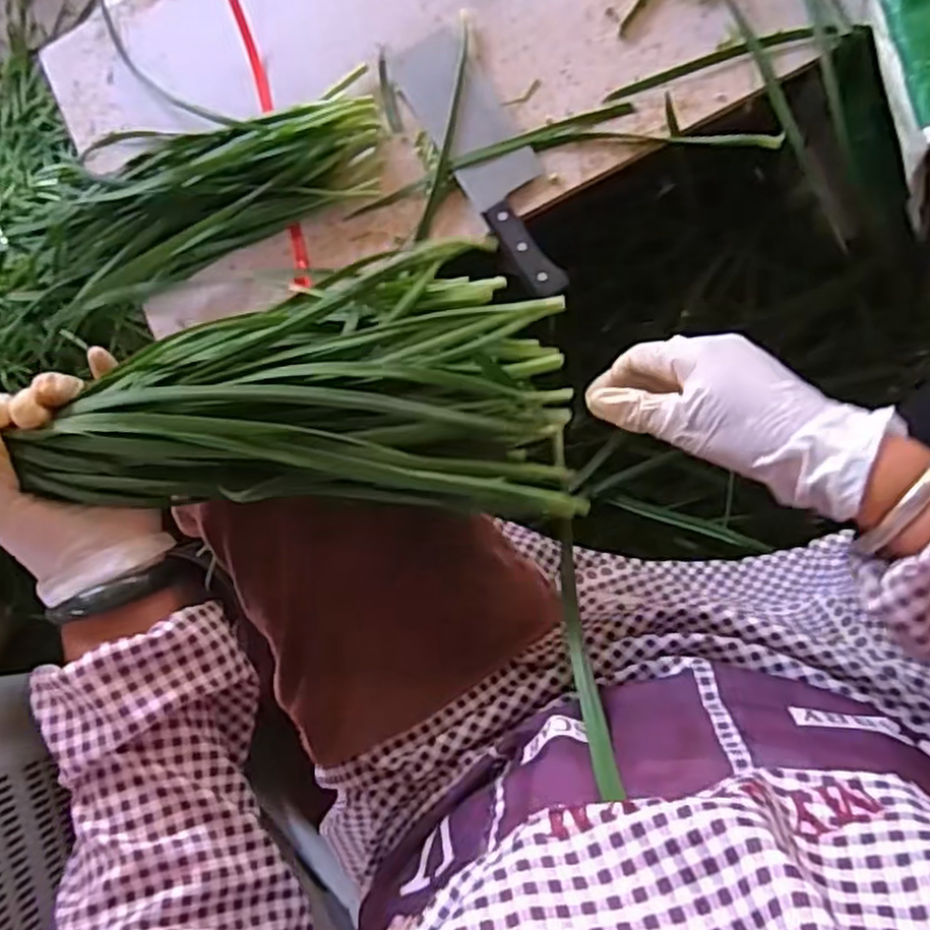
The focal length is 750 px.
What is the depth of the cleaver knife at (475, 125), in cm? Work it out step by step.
Edge pixels: (419, 40), (560, 294)
True span parallel to the image plane: about 25.4 cm
Apparent span = sqrt((560 - 419)^2 + (294 - 40)^2) = 291 px
Depth = focal length * true span / apparent span = 750 * 25.4 / 291 = 65.5 cm
